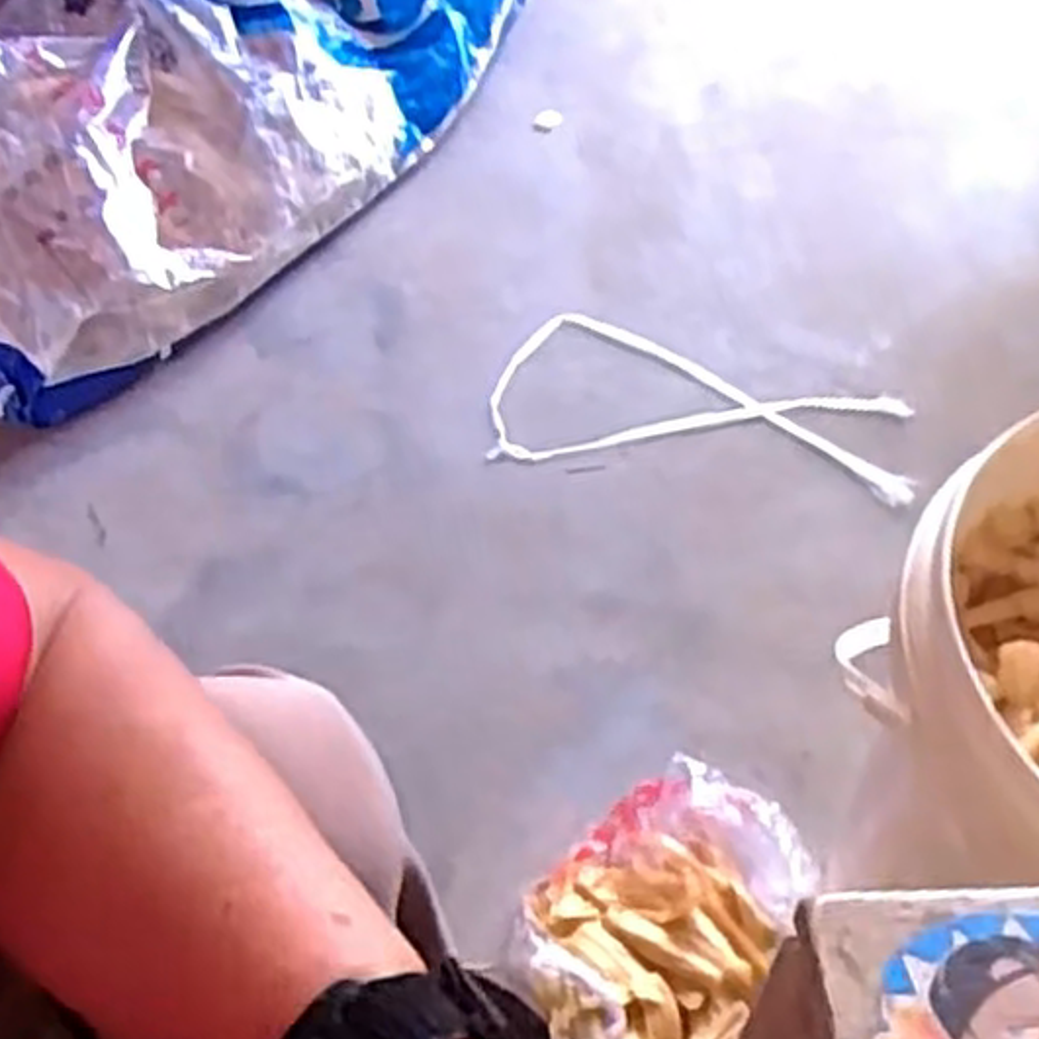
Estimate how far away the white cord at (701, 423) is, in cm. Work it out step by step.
Edge pixels: (501, 371), (912, 418)
True span ≈ 36.0 cm
Apparent span = √((912 - 501)² + (418 - 371)²) = 414 px
Focal length ≈ 1320 px
Distance from the camera = focal length · true span / apparent span = 1320 · 36.0 / 414 = 114.8 cm
